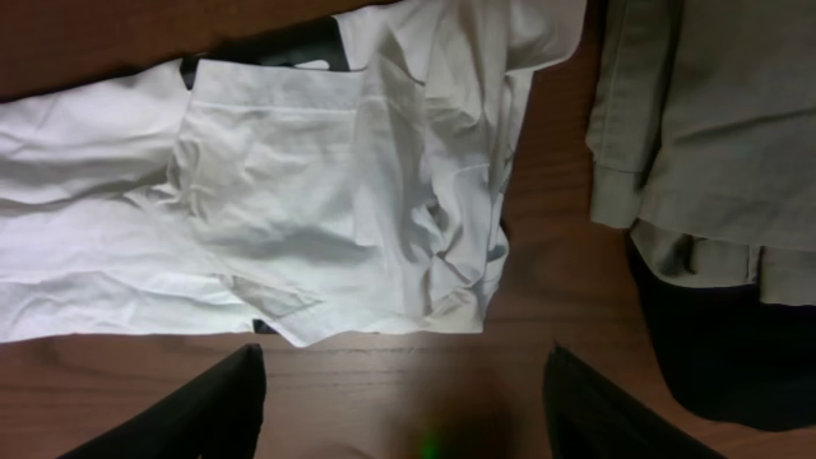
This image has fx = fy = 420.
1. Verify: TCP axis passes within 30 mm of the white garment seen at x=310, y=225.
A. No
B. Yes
A
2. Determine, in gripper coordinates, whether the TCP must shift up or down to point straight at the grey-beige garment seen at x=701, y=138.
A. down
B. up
B
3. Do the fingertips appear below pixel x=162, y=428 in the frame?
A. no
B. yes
A
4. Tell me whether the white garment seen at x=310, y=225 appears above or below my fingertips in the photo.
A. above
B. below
A
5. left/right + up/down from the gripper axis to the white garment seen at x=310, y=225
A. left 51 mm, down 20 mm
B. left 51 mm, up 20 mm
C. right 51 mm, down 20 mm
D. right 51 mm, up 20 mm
A
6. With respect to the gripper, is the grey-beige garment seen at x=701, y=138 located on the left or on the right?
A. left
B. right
B
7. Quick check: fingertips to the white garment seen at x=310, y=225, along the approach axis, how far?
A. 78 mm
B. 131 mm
B
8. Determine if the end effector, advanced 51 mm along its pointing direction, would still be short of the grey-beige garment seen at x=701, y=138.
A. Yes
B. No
A
